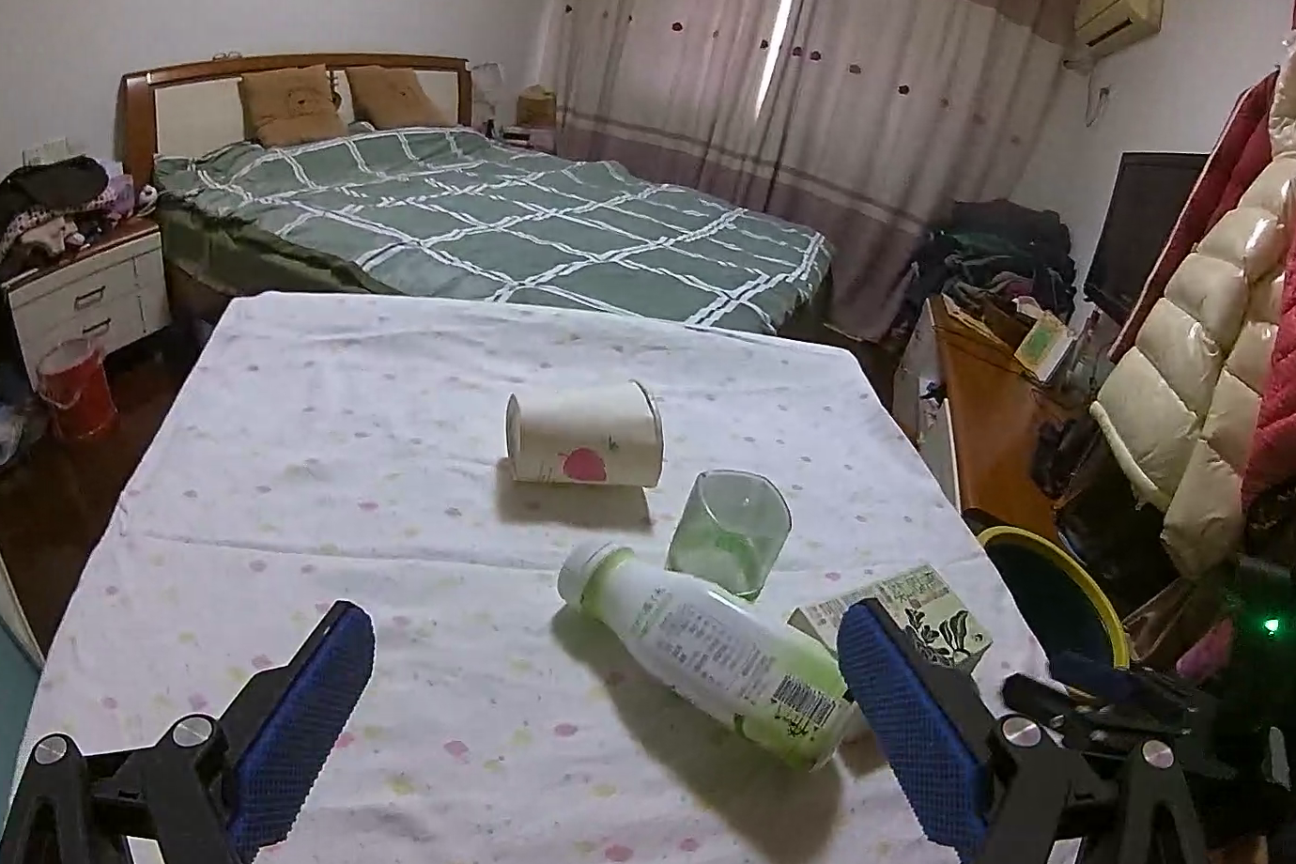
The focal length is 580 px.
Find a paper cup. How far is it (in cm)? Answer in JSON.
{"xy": [569, 437], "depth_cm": 33.5}
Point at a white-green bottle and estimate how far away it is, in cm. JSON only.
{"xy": [763, 678], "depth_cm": 21.1}
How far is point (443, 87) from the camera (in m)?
2.538
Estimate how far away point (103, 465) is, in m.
1.172
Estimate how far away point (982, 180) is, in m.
2.307
